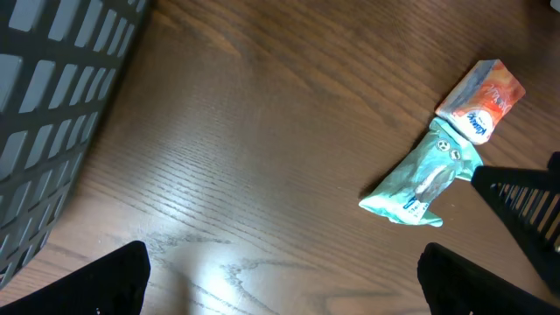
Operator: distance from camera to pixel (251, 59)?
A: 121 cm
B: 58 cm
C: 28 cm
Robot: C
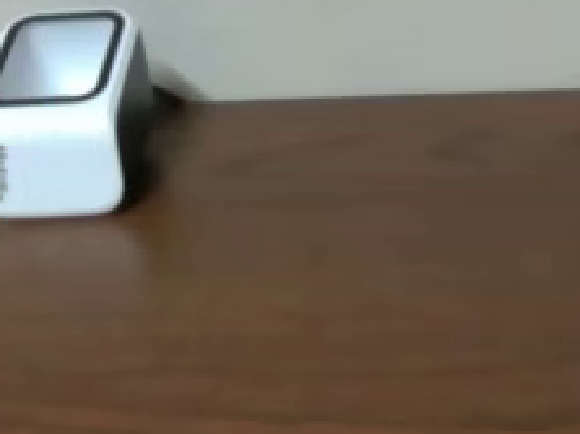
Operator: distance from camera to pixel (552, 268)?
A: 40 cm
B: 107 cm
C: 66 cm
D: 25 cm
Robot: A
